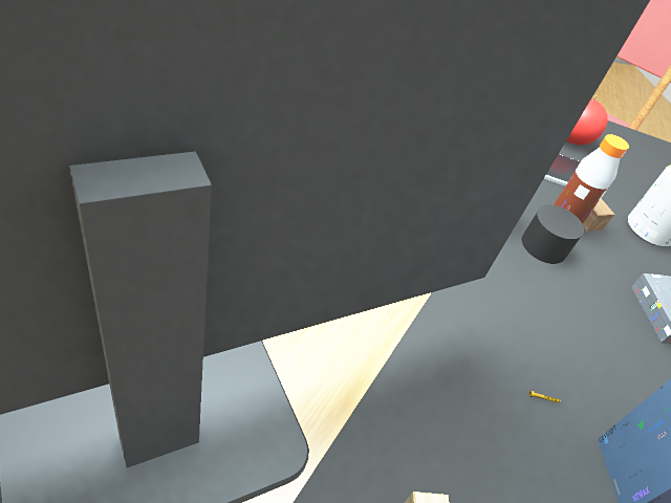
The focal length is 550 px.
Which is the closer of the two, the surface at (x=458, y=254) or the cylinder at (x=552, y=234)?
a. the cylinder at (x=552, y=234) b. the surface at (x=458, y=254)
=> b. the surface at (x=458, y=254)
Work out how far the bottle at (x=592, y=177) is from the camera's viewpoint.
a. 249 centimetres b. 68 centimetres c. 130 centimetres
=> b. 68 centimetres
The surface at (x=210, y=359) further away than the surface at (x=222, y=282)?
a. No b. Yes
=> b. Yes
